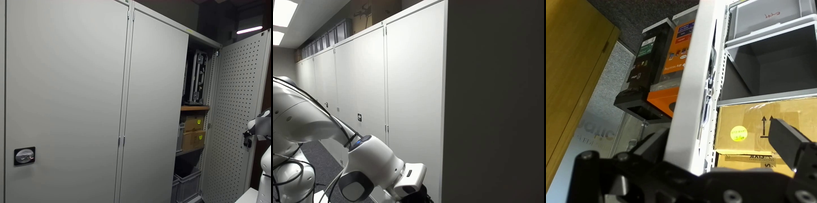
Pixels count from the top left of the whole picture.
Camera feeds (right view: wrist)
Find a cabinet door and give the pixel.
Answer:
[686,113]

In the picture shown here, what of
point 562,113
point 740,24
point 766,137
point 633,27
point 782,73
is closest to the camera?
point 766,137

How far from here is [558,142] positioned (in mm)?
1124

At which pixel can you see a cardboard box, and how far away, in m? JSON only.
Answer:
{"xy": [813, 113], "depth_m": 0.635}

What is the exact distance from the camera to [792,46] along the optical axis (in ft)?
4.318

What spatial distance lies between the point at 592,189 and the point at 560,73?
4.353ft

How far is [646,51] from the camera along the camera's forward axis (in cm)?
132.6

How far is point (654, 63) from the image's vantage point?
47.09 inches

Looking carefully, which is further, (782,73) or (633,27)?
(633,27)

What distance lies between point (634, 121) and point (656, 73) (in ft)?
1.850

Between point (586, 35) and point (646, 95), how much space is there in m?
0.684

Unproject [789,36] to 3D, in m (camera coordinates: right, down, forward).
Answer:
(0.689, -0.416, 1.248)

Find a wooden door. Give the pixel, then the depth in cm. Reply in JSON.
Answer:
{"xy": [550, 70], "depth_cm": 113.9}

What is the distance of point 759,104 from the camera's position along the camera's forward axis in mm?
752

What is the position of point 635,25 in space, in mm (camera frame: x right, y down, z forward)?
(-365, -601, 1518)

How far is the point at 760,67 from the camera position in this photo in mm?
1511

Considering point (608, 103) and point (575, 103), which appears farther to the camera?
point (608, 103)

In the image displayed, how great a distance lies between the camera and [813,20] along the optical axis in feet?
2.581

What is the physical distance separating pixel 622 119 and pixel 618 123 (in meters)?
0.044

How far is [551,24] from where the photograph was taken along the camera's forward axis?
3.852ft
